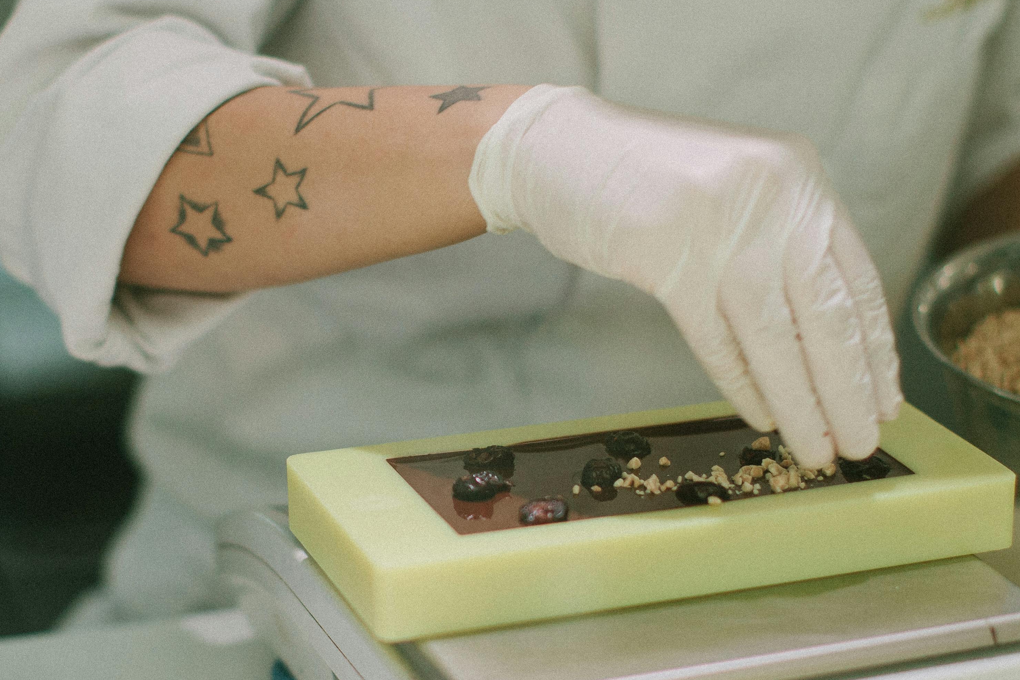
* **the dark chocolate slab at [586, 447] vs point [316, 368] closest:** dark chocolate slab at [586, 447]
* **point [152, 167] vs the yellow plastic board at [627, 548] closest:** yellow plastic board at [627, 548]
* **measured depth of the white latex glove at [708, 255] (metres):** 0.818
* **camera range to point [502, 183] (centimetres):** 86.0
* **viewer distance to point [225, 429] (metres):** 1.079
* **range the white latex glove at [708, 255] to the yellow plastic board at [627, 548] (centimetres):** 11.7
